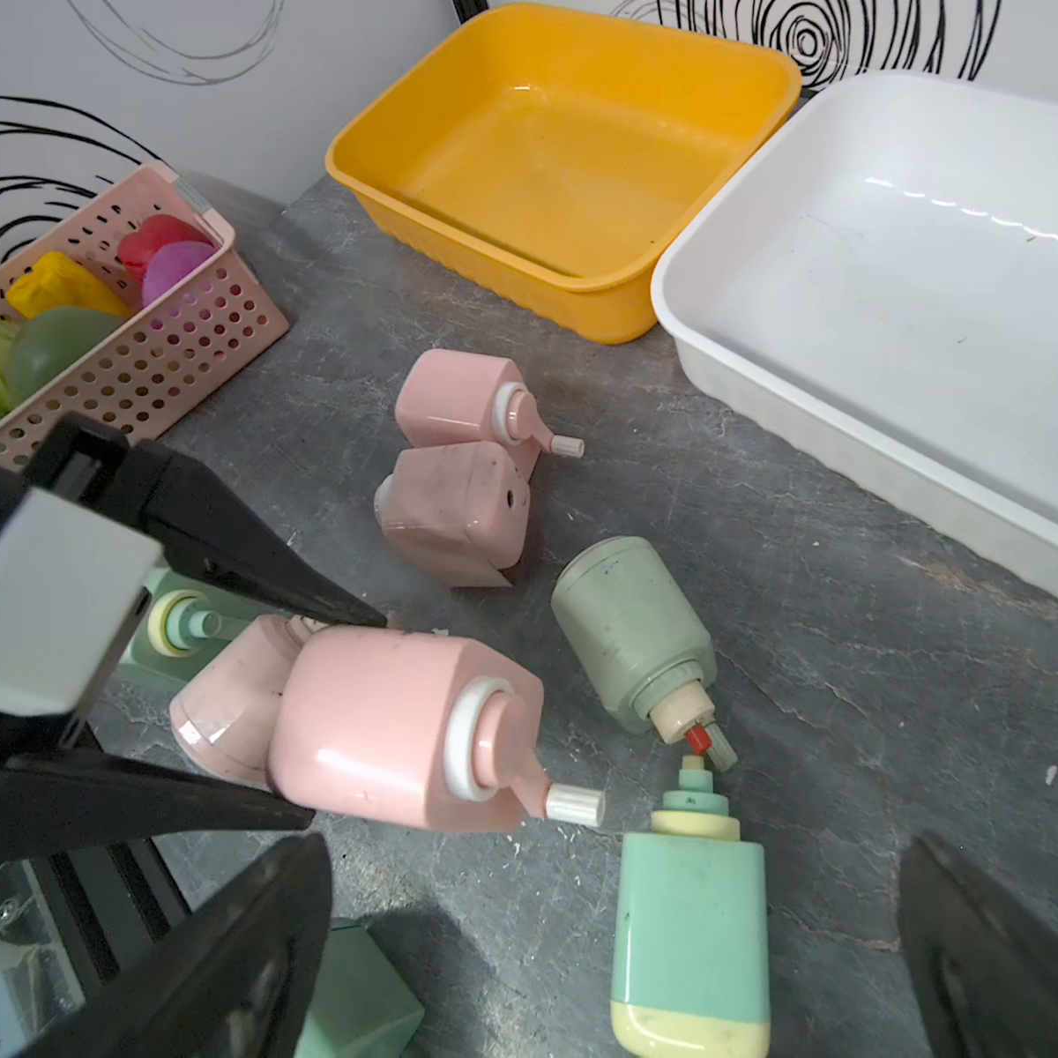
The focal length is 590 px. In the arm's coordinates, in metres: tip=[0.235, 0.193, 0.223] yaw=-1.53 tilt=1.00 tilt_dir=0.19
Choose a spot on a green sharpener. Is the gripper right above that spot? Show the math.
Green sharpener: at (690, 925)
Where the gripper would land: (698, 879)
Offset right in the image ≈ -0.004 m
Offset up in the image ≈ -0.013 m
Image right, in the arm's axes = (cos(yaw), sin(yaw)) = (cos(-1.53), sin(-1.53)) = (0.041, -0.999)
Image up, in the arm's axes = (-sin(yaw), cos(yaw)) = (0.999, 0.041)
Move = offset right × image right + offset up × image up = -0.004 × (0.041, -0.999) + (-0.013) × (0.999, 0.041) = (-0.013, 0.003) m
Target = tip + move = (0.235, 0.193) + (-0.013, 0.003) = (0.222, 0.196) m
Length of the move = √((-0.013)² + 0.003²) = 0.013 m
Lined up (within 0.02 m)? 0.013 < 0.02, so yes
